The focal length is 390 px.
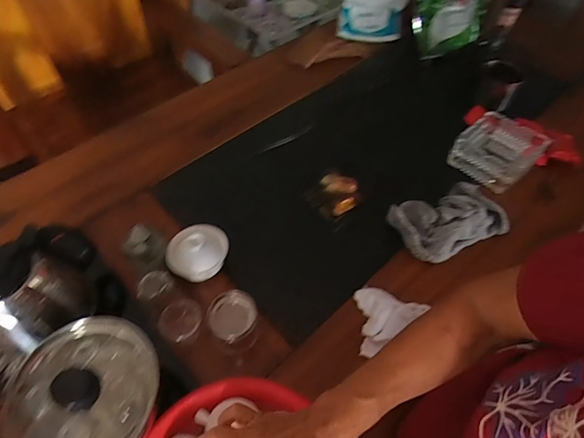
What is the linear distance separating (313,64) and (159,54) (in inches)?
30.22

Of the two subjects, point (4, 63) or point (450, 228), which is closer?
point (450, 228)

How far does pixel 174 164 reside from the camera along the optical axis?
75.6cm

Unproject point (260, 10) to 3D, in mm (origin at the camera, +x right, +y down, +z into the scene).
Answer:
(-114, -742, 1360)

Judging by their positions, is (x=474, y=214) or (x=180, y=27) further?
(x=180, y=27)

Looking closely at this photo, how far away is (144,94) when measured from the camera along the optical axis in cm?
141.5

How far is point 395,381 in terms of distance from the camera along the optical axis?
35.6cm

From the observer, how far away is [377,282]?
59.4 cm

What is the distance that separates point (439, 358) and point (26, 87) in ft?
4.960

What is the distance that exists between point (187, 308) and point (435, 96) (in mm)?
765

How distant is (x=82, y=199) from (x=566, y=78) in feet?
3.636

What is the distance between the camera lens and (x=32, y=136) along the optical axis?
48.70 inches

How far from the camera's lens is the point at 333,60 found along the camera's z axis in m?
0.917

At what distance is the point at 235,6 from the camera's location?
54.22 inches

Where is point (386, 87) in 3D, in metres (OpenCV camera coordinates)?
(0.232, -0.323, 0.944)

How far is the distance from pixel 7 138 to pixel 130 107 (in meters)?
0.542

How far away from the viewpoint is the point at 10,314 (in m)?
0.457

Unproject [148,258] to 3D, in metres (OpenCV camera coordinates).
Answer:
(-0.202, 0.056, 0.544)

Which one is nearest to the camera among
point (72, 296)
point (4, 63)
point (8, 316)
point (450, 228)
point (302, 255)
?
point (8, 316)

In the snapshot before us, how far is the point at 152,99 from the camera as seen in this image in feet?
4.682

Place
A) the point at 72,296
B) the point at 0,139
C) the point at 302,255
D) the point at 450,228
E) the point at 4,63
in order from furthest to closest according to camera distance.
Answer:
1. the point at 4,63
2. the point at 0,139
3. the point at 302,255
4. the point at 450,228
5. the point at 72,296

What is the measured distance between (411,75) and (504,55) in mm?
202
